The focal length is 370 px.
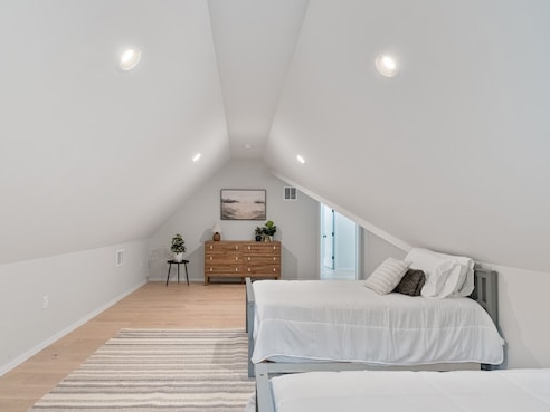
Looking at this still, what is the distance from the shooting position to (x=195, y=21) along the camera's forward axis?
2.32m

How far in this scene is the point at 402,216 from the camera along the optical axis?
3472 mm

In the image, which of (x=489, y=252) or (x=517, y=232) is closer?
(x=517, y=232)

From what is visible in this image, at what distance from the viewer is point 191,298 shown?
18.0 ft

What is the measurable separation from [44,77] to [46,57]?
112 millimetres

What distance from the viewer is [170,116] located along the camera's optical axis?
318 cm

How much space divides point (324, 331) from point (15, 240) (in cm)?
234

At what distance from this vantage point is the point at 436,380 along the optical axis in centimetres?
153

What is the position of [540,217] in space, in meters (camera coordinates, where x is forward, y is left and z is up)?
(1.98, -1.32, -0.06)

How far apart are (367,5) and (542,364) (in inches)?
97.8

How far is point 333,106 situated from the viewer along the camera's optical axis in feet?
9.12

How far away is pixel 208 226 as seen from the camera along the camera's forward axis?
23.6ft

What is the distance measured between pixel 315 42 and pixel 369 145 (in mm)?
808

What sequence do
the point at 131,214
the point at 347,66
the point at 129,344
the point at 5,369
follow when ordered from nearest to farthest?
1. the point at 347,66
2. the point at 5,369
3. the point at 129,344
4. the point at 131,214

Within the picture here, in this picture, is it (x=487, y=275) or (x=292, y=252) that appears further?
(x=292, y=252)

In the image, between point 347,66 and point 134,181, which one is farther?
point 134,181

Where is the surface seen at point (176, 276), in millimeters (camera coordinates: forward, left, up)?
(7058, 1921, -1363)

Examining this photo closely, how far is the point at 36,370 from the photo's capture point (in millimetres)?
2769

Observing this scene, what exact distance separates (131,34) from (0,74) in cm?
70

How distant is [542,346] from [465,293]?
59cm

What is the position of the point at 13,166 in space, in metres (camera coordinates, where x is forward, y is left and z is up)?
(1.93, 1.41, 0.21)

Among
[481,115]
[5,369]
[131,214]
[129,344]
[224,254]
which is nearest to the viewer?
[481,115]

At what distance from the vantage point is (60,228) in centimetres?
308
